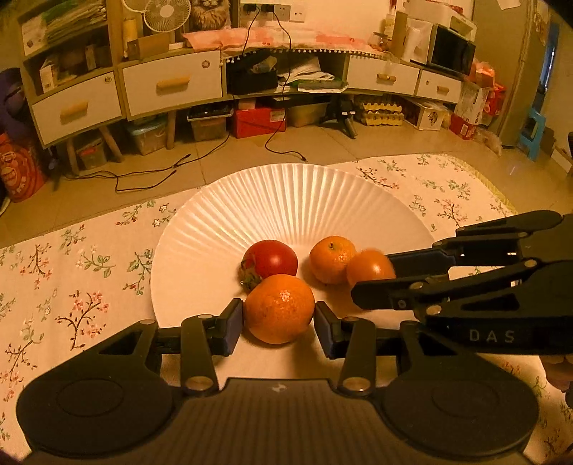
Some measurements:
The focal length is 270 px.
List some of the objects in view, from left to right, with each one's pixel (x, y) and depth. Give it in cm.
- clear plastic storage box: [150, 136], 93.5 cm
- wooden drawer cabinet: [155, 86], 76.8 cm
- white paper plate: [198, 255], 19.2 cm
- red box: [259, 121], 104.1 cm
- red tomato: [264, 259], 17.9 cm
- wooden drawer cabinet: [372, 74], 101.3 cm
- yellow egg carton: [382, 117], 123.8 cm
- yellow egg carton: [385, 102], 120.1 cm
- wooden drawer cabinet: [433, 86], 113.9 cm
- red box: [465, 130], 133.2 cm

